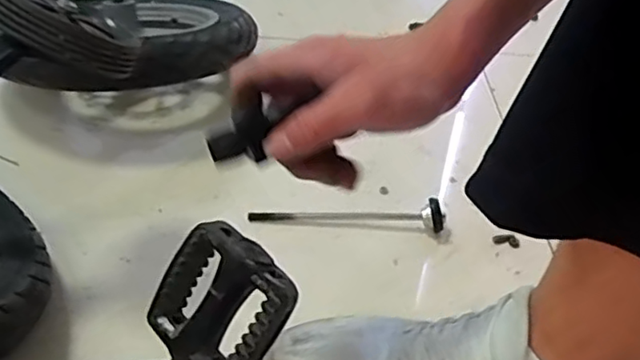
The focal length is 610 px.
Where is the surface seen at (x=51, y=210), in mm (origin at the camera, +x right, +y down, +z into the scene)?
(-233, 27, 551)

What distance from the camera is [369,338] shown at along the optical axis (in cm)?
40.6

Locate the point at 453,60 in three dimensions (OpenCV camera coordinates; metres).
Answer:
(0.070, -0.063, 0.323)

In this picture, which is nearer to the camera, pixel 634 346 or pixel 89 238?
pixel 634 346

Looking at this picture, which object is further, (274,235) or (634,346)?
(274,235)

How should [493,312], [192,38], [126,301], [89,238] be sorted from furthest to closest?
[192,38] → [89,238] → [126,301] → [493,312]

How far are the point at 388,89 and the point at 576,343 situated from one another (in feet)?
0.562

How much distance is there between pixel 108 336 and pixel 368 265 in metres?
0.224

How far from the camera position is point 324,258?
561 mm

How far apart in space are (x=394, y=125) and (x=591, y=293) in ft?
0.441

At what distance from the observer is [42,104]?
67.4 cm

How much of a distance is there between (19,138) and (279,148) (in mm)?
404

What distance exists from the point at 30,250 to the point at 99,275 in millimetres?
61

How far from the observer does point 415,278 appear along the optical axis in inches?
21.26

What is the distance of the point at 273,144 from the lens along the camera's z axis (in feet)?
1.061

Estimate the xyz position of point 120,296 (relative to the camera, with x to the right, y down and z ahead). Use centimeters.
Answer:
(-15.9, 9.4, 49.8)

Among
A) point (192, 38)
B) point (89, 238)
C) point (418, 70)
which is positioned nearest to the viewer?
point (418, 70)

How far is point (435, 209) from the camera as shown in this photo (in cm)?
57.3

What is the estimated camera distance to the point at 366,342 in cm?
40.4

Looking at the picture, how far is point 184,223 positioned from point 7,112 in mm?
220

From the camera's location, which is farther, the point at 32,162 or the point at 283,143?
the point at 32,162

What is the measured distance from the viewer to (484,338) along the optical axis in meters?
0.363

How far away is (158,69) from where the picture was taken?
0.616 m
